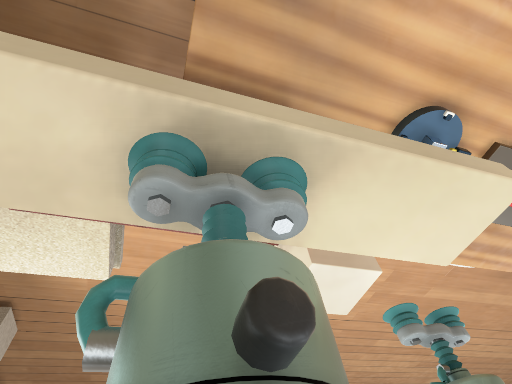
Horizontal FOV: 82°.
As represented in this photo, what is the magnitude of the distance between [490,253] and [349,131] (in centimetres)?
81.7

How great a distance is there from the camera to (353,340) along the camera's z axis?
103.52 inches

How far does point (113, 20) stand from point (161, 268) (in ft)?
3.982

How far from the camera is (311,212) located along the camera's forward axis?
153mm

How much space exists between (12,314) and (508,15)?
251.0 centimetres

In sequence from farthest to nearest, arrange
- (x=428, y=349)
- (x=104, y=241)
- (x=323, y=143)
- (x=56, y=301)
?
1. (x=428, y=349)
2. (x=56, y=301)
3. (x=104, y=241)
4. (x=323, y=143)

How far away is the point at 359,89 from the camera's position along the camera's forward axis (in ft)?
1.450

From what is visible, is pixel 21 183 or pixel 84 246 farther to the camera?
pixel 84 246

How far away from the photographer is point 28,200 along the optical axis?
13.0cm

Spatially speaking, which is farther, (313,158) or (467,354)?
(467,354)

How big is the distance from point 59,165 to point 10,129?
2.0 cm

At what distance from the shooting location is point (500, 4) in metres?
0.393

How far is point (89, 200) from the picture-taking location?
13.3cm

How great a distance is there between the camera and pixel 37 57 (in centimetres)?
10.0

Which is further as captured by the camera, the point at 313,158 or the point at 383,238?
the point at 383,238

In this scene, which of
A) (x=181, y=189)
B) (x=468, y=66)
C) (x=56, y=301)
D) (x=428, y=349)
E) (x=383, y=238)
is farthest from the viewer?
(x=428, y=349)

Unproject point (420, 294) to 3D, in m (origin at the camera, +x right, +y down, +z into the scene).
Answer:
(1.271, 0.792, 2.287)

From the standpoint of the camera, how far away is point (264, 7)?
1.200 feet

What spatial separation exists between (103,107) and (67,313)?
2.347 m

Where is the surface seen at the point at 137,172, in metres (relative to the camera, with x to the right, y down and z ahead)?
(-0.044, -0.007, 0.111)

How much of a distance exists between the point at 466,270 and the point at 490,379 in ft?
7.934

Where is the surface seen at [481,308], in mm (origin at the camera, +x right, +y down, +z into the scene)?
(1927, 995, 2530)

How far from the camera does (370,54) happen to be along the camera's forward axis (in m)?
0.413
